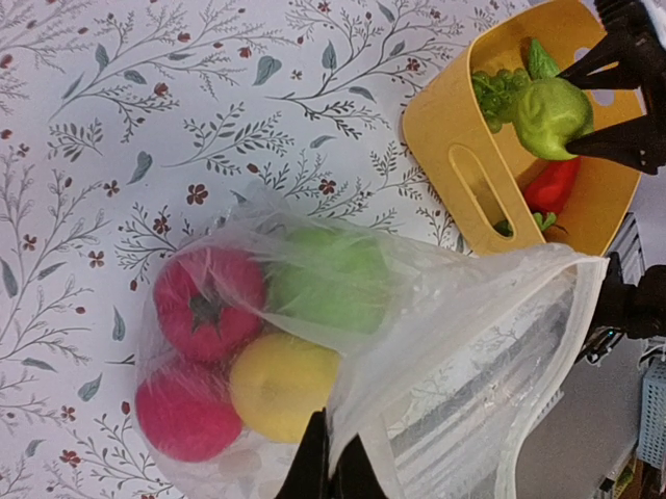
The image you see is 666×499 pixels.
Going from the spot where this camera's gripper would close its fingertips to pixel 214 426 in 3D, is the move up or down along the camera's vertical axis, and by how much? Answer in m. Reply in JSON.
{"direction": "down", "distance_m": 0.059}

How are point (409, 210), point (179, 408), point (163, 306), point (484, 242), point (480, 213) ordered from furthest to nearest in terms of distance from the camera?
point (409, 210) > point (484, 242) > point (480, 213) > point (163, 306) > point (179, 408)

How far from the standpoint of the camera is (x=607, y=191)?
0.300 metres

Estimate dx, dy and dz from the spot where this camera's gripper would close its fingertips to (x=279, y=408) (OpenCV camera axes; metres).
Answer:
(-0.029, 0.042, 0.094)

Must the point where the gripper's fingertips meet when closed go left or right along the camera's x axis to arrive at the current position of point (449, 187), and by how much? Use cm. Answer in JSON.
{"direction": "right", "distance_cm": 10.0}

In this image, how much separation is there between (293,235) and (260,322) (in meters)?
0.069

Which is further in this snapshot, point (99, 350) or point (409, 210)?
point (409, 210)

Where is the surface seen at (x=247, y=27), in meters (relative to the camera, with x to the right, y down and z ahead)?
(-0.073, -0.192, 0.267)

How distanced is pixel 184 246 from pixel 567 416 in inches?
21.42

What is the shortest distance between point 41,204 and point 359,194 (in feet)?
0.866

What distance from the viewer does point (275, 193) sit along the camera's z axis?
0.900 feet

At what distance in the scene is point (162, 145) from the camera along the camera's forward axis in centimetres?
24.6

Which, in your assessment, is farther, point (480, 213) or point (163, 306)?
point (480, 213)

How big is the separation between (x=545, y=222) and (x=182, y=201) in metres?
0.312

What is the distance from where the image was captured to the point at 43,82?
0.209 metres

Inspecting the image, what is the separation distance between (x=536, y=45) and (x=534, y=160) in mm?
154

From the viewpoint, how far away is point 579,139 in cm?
20.9

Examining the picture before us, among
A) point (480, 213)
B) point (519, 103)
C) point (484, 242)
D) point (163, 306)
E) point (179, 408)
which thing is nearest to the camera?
point (179, 408)

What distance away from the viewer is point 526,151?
0.365 meters

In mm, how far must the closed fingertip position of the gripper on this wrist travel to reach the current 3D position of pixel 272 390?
105

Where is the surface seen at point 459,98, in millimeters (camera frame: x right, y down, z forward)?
(85, -97, 210)

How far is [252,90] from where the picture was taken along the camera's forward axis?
269 millimetres

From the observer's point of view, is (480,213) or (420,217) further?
(420,217)

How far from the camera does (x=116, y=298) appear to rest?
23.2cm

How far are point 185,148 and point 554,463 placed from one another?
0.627 m

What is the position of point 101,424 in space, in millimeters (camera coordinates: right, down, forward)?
(-185, 146, 221)

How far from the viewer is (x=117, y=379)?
22.9 centimetres
